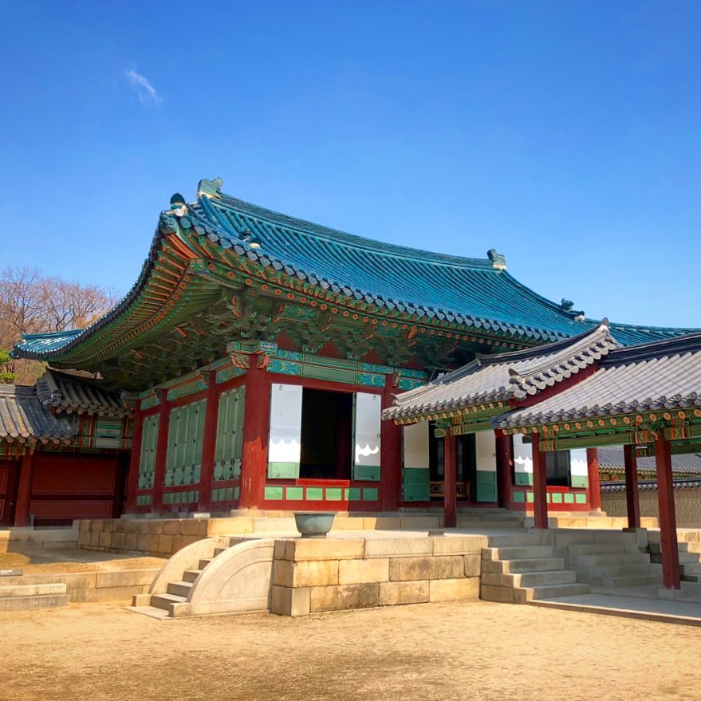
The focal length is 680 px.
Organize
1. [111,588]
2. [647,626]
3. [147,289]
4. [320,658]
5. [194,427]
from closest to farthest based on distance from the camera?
[320,658]
[647,626]
[111,588]
[147,289]
[194,427]

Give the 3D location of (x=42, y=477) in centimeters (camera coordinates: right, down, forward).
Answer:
(-897, 370, 1994)

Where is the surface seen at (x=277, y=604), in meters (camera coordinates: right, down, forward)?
(-0.94, 3.30, 8.87)

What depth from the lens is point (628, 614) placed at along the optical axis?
28.1 feet

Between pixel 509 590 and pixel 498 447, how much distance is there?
6.42 m

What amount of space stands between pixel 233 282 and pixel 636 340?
12952 mm

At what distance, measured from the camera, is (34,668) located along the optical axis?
588 cm

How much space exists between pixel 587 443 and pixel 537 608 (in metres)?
4.03

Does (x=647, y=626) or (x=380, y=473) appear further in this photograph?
(x=380, y=473)

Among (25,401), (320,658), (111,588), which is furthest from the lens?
(25,401)

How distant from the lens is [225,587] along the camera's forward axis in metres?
8.87

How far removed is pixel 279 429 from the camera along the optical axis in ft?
45.7

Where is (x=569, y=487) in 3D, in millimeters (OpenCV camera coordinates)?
(5520, 3453, 17219)

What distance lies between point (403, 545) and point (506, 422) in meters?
2.86

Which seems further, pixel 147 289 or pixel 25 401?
pixel 25 401

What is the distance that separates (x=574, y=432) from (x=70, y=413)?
14.1m

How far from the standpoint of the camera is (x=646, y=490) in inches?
1101

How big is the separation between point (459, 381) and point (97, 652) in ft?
31.7

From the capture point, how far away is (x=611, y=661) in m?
6.25

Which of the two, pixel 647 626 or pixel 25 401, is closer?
pixel 647 626

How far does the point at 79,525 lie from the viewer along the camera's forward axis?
17.5 meters

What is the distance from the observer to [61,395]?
19.1 metres

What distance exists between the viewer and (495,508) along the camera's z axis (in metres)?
16.0
